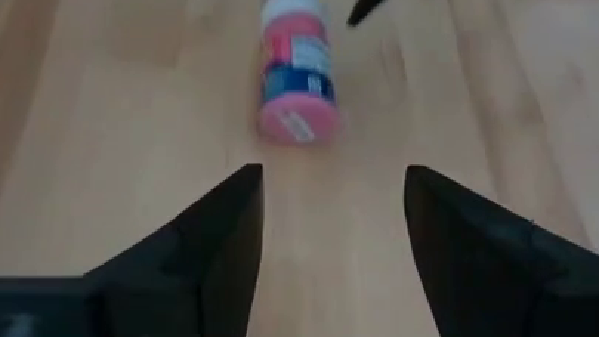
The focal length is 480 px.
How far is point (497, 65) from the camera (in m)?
0.328
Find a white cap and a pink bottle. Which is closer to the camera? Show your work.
White cap: pixel (293, 0), depth ≈ 26.6 cm
Pink bottle: pixel (298, 113), depth ≈ 23.3 cm
Comparison: 23.3 < 26.6
Closer to the camera: pink bottle
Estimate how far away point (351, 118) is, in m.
0.273
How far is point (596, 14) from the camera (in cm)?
39.4
